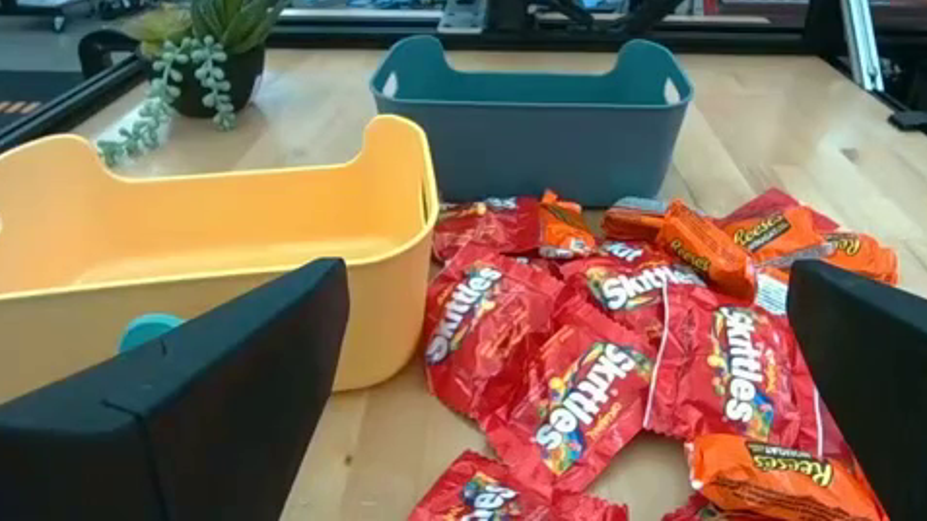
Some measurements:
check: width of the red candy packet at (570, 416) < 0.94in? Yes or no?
no

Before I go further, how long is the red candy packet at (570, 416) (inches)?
It comes to about 3.1in.

